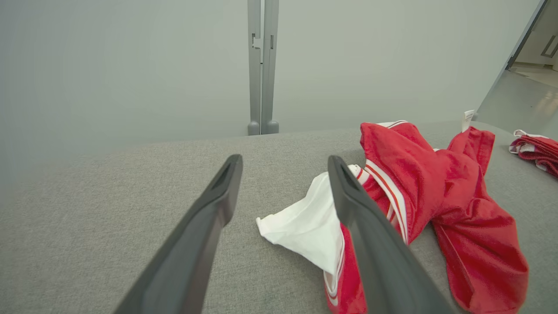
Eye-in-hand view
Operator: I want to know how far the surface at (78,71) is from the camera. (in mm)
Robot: roughly 512 mm
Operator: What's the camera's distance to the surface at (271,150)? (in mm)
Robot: roughly 370 mm
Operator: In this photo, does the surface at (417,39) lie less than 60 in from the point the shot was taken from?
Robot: yes
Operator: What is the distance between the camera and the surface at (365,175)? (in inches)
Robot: roughly 10.1 in
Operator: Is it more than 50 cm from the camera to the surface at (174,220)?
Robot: no
